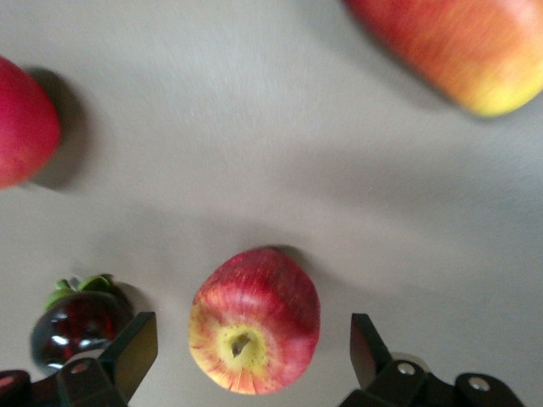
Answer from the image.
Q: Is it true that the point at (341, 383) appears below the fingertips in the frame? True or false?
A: True.
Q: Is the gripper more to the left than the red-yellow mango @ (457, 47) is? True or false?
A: True
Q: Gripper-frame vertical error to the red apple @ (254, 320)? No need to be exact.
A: About 12 mm up.
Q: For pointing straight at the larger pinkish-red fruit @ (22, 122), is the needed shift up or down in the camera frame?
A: Looks like up.
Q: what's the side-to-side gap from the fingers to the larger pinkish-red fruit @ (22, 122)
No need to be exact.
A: It comes to 126 mm to the left.
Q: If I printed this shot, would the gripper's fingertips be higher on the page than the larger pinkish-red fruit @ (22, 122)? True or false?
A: False.
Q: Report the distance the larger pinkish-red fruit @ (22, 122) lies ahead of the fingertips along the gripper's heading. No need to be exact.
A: Around 21 mm forward.
